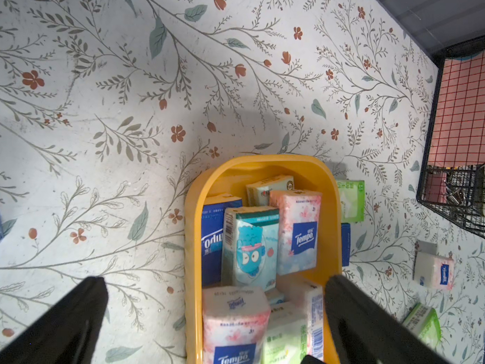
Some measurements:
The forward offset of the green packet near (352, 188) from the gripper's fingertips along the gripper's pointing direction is 19.1cm.
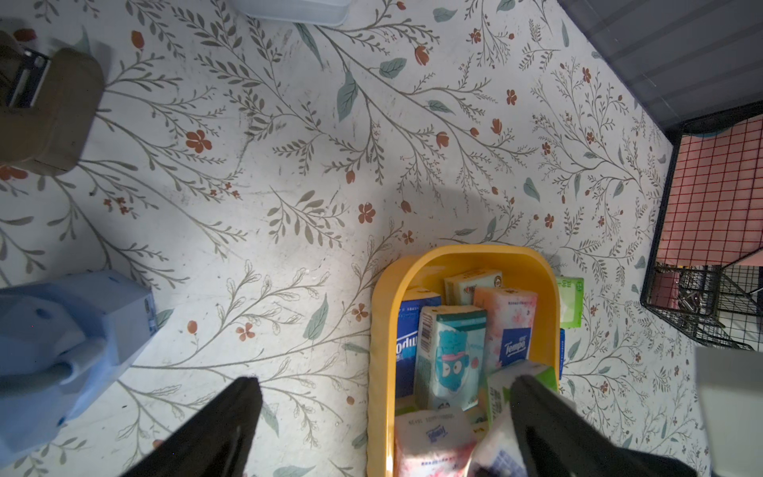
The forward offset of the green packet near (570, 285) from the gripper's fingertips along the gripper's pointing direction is 17.4cm.
